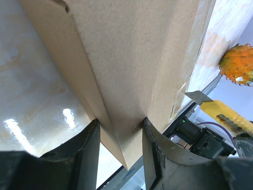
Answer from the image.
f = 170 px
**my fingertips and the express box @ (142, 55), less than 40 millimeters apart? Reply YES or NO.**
NO.

